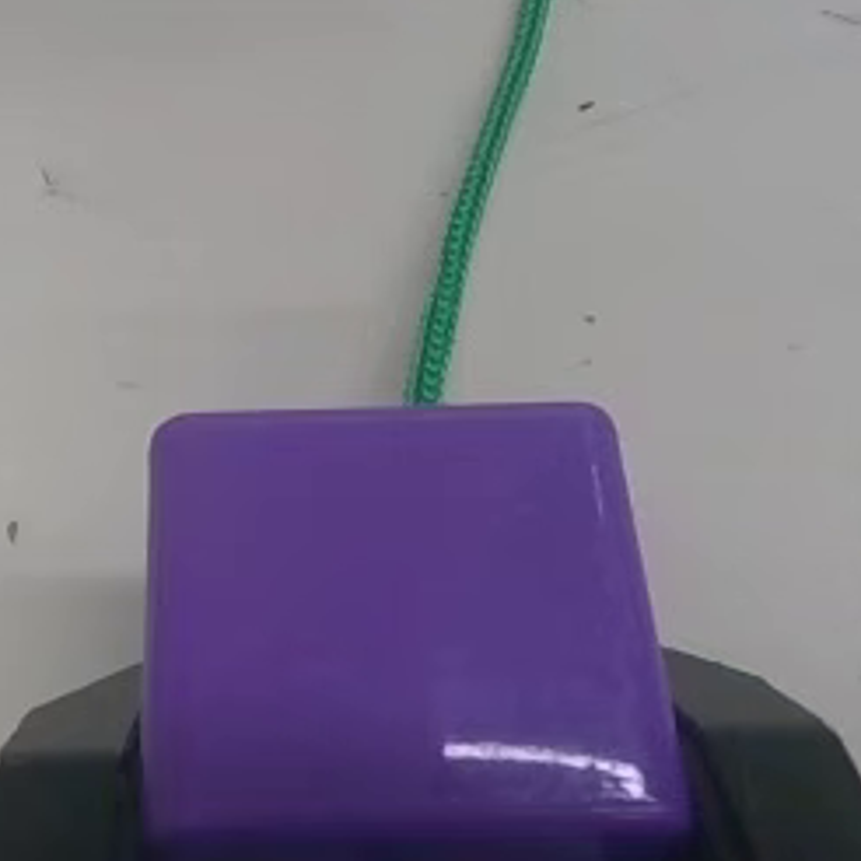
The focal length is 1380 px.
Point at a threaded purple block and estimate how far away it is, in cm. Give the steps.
Location: (404, 701)
Opposite edges: (140, 722), (669, 707)
Size in pixels = √((669 - 140)² + (722 - 707)²) = 529 px
Real size ≈ 2.9 cm
Depth = focal length · real size / size in pixels = 1380 · 2.9 / 529 = 7.6 cm
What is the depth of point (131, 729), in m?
0.08
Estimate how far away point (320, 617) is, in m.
0.08
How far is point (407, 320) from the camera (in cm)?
13.3
